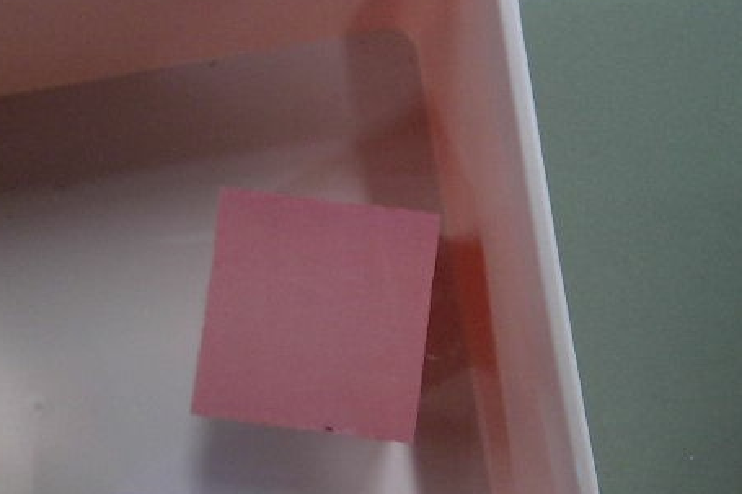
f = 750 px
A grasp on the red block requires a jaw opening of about 6.0 cm.
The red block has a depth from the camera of 20.4 cm.
